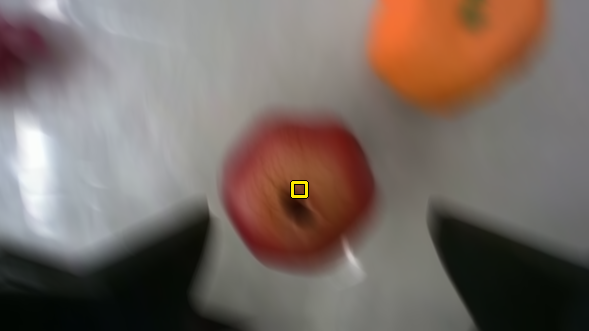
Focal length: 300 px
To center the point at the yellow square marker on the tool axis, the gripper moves 0.4 inches to the left and 0.3 inches up.
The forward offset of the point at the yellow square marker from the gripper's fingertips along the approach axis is 0.5 inches.
